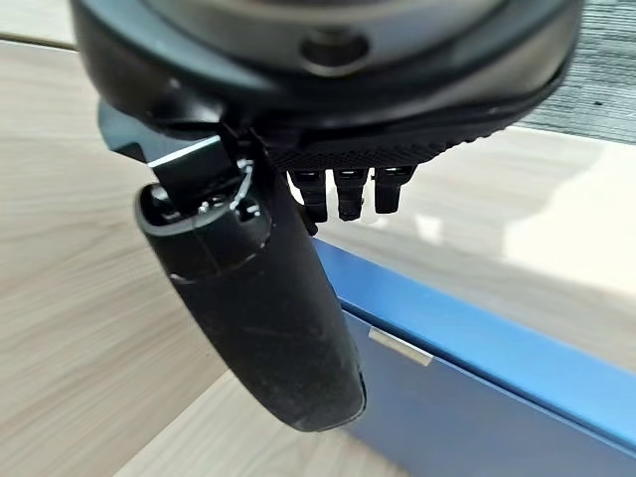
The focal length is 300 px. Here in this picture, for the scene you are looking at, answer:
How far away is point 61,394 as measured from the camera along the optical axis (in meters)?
0.23

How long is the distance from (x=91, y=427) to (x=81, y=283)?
141 millimetres

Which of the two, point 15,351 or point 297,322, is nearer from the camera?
point 297,322

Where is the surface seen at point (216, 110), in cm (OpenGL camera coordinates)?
(-1.8, 2.5, -5.6)

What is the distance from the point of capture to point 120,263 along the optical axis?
0.24 m

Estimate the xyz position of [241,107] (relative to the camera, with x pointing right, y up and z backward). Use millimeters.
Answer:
(-14, 26, -56)

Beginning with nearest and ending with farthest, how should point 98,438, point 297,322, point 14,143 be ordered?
point 297,322, point 14,143, point 98,438

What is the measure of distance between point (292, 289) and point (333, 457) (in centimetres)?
33.4

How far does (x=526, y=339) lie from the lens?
0.13 metres

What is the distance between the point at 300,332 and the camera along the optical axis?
72mm

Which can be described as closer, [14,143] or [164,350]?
[14,143]

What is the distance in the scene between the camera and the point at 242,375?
0.253 feet

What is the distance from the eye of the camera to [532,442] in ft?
0.49

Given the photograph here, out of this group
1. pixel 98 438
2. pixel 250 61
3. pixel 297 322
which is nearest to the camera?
pixel 250 61

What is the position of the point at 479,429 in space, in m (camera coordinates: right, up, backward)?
(0.092, -0.102, -0.168)

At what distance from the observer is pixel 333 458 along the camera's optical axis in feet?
1.05

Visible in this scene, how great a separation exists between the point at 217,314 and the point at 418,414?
0.588 feet

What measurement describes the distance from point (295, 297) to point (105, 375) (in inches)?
10.99

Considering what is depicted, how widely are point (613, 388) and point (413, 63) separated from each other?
15.0cm

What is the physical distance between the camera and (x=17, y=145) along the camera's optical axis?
16.0 cm

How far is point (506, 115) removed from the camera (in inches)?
2.38

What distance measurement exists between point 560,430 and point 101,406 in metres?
0.33
